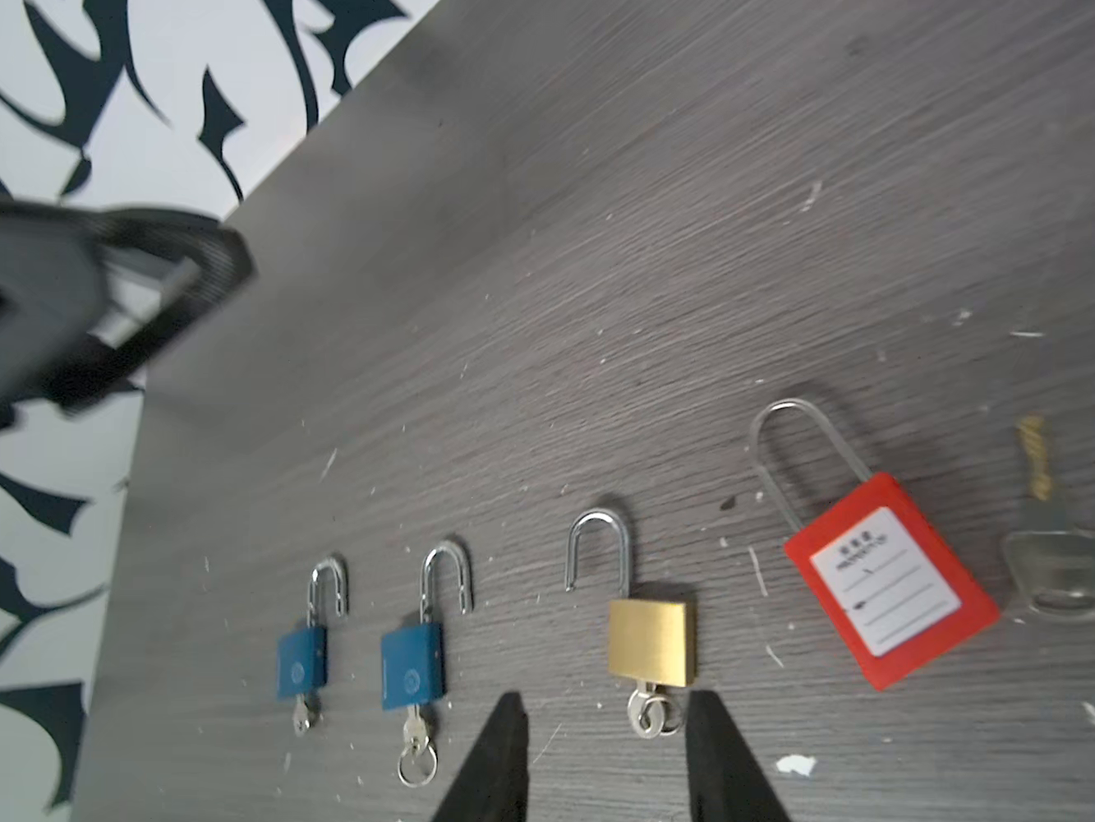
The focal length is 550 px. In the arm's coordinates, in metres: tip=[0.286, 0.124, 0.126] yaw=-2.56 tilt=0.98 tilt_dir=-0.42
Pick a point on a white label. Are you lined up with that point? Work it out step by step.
White label: pixel (894, 596)
Going straight down, the gripper lands at: (824, 659)
Gap right in the picture: about 0.028 m
Gap up in the picture: about 0.017 m
Picture right, in the arm's axes = (cos(yaw), sin(yaw)) = (cos(-2.56), sin(-2.56)) = (-0.836, -0.549)
Picture up, in the arm's axes = (-sin(yaw), cos(yaw)) = (0.549, -0.836)
Move = gap right * picture right + gap up * picture up = 0.028 * (-0.836, -0.549) + 0.017 * (0.549, -0.836) = (-0.014, -0.030) m
Goal = tip + move = (0.286, 0.124) + (-0.014, -0.030) = (0.272, 0.094) m
Length of the move = sqrt((-0.014)^2 + (-0.030)^2) = 0.033 m
Lined up (within 0.02 m)? 0.033 >= 0.02, so no
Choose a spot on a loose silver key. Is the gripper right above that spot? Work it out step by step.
Loose silver key: pixel (1052, 563)
Going straight down, the gripper lands at: (824, 659)
Gap right in the picture: about 0.065 m
Gap up in the picture: about 0.026 m
Picture right, in the arm's axes = (cos(yaw), sin(yaw)) = (cos(-2.56), sin(-2.56)) = (-0.836, -0.549)
Picture up, in the arm's axes = (-sin(yaw), cos(yaw)) = (0.549, -0.836)
Move = gap right * picture right + gap up * picture up = 0.065 * (-0.836, -0.549) + 0.026 * (0.549, -0.836) = (-0.040, -0.057) m
Goal = tip + move = (0.286, 0.124) + (-0.040, -0.057) = (0.246, 0.067) m
Length of the move = sqrt((-0.040)^2 + (-0.057)^2) = 0.070 m
Lined up (within 0.02 m)? 0.070 >= 0.02, so no
